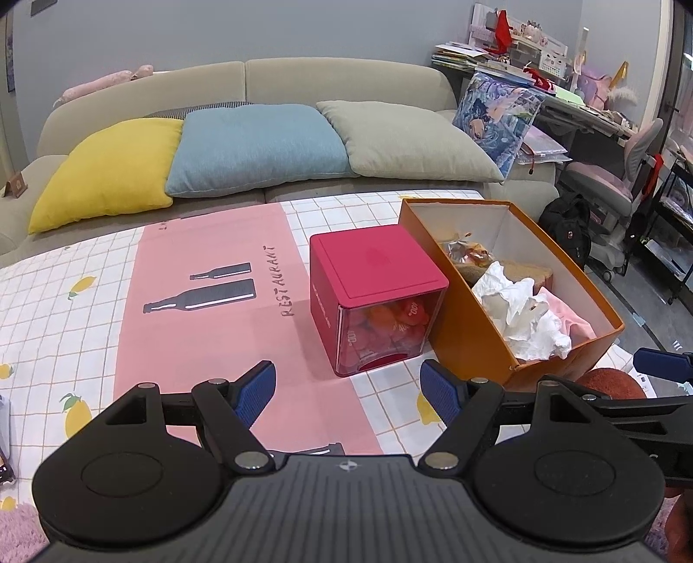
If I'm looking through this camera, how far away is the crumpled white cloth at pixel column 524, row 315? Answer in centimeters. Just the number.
26.1

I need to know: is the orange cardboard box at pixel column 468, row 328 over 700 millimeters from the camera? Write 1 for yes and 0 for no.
0

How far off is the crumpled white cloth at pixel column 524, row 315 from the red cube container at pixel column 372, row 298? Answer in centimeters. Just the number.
14.2

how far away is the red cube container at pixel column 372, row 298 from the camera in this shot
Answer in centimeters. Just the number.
29.1

